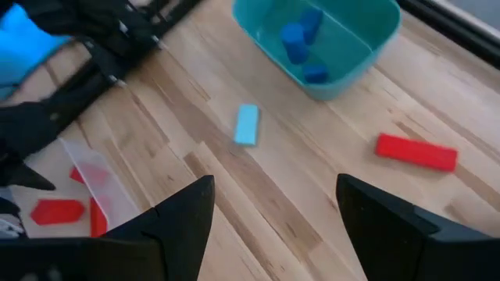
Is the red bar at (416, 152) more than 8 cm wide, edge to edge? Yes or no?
no

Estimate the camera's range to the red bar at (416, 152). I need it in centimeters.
about 32.0 cm

